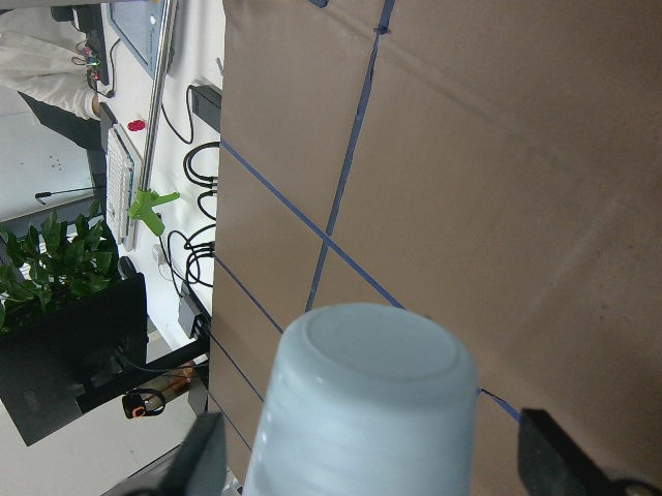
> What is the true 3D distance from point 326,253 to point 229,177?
21.8 cm.
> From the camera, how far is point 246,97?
60.8 cm.
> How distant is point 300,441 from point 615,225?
28.5 cm.
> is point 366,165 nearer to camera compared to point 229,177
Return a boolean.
True
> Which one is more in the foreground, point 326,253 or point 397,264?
Point 397,264.
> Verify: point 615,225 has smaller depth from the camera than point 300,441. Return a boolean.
False
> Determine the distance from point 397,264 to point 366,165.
10.8 cm.
